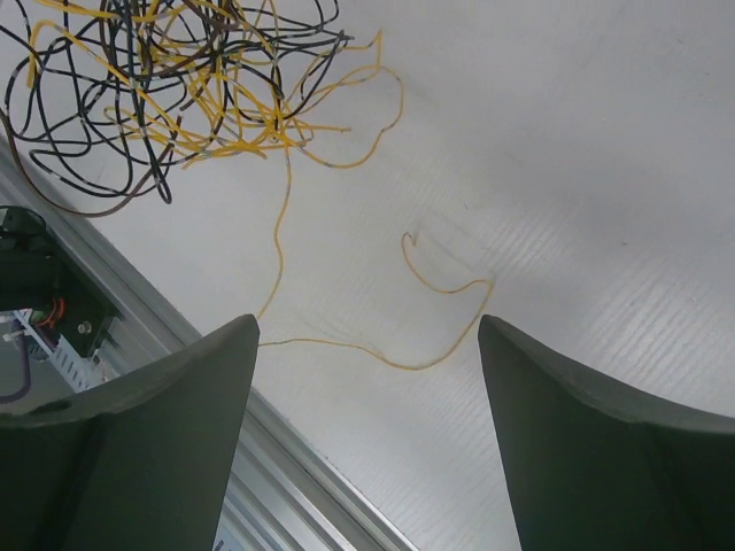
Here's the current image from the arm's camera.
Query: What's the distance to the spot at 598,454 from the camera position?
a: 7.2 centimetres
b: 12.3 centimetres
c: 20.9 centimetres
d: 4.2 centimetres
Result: a
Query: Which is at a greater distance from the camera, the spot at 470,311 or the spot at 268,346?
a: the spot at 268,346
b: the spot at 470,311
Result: a
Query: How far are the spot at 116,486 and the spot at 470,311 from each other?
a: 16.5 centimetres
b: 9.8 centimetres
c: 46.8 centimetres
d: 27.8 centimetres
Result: d
